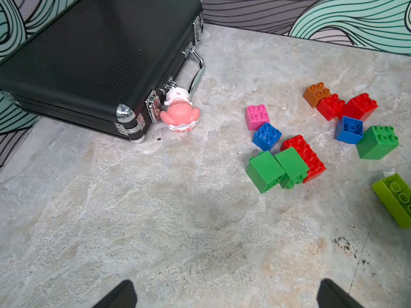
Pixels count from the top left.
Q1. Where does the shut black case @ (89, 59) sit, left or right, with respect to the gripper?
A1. Left for the shut black case @ (89, 59).

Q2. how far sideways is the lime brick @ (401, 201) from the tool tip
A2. Estimate: 9.2 inches right.

